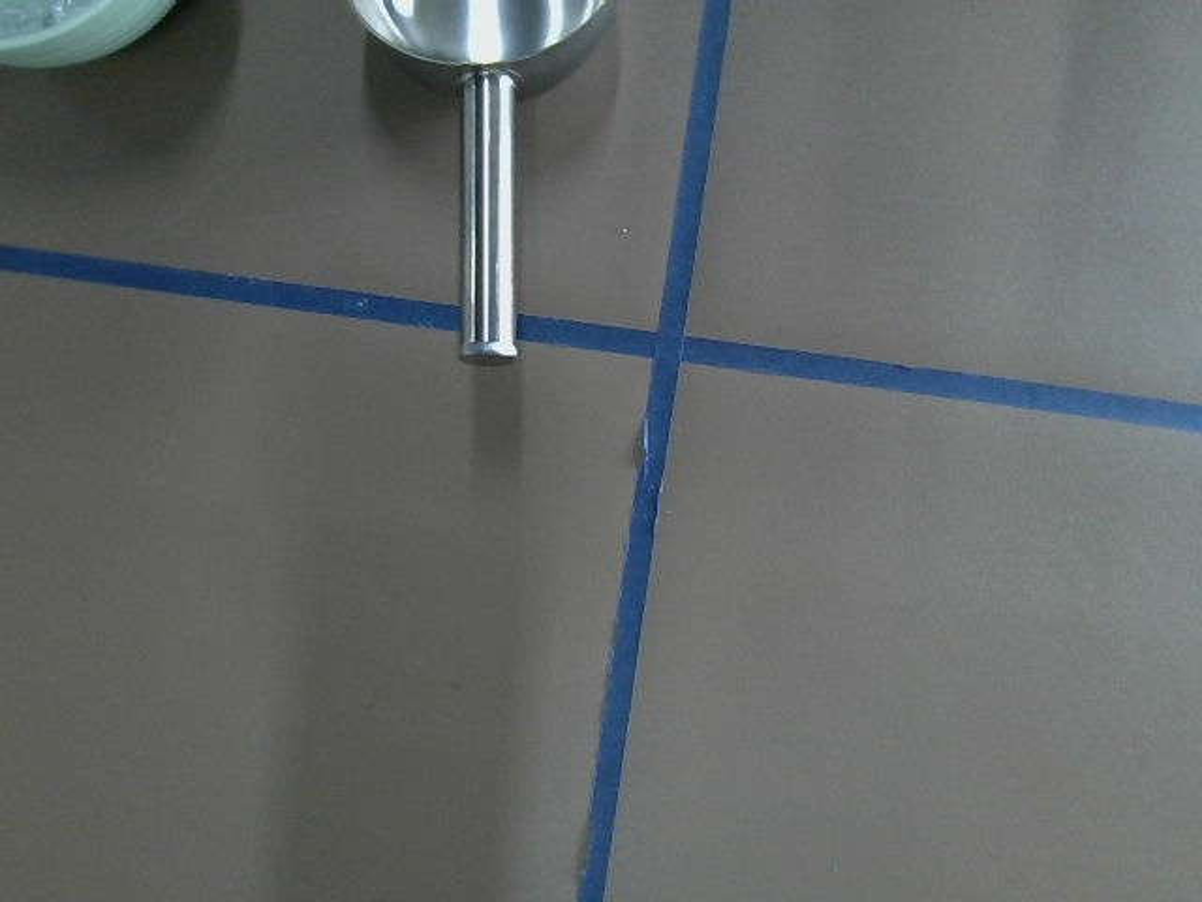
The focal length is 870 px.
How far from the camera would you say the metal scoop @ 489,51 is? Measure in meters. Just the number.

0.304

